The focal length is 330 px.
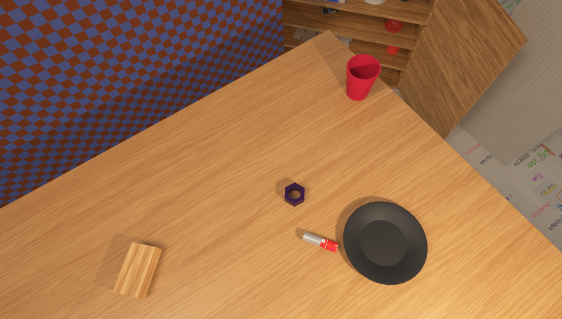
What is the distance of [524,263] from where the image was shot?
58.6 cm

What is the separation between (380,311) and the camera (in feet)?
1.84

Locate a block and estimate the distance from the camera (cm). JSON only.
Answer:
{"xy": [137, 270], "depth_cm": 57.8}

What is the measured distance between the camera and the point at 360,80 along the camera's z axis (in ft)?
2.21

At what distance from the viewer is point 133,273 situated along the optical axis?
575 millimetres

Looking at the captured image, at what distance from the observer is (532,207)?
57.62 inches

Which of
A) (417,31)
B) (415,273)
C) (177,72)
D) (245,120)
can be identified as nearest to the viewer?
(415,273)

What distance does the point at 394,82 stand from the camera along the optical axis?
5.806 feet

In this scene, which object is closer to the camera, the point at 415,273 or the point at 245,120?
the point at 415,273

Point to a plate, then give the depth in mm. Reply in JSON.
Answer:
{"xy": [385, 242], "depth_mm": 608}

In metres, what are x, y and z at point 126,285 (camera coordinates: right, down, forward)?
(-0.269, 0.219, 0.567)

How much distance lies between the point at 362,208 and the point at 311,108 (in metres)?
0.26

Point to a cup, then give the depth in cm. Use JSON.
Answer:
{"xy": [361, 71], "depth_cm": 73.5}

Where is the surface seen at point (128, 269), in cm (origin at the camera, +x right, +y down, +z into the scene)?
(-27.1, 19.5, 57.9)

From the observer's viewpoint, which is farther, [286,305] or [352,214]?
[352,214]

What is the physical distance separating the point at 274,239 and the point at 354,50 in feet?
4.41

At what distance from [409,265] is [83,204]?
0.65m

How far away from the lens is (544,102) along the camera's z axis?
1.22m

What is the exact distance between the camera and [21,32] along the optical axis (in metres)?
0.67

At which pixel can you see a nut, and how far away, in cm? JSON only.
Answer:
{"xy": [292, 188], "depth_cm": 65.2}

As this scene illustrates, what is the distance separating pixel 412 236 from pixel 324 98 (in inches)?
13.92
